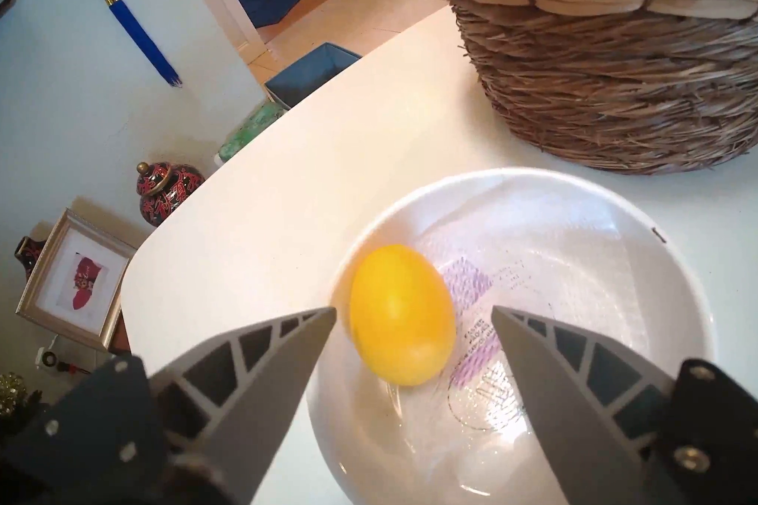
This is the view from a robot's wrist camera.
Query: gripper aperture needed for the yellow egg? Reply in plain English.
Result: Looks like 4.1 centimeters.
Query: For the log: distance between the yellow egg at [401, 315] and the white bowl at [678, 292]? Reply in plain English.
Result: 9.8 centimeters or so.
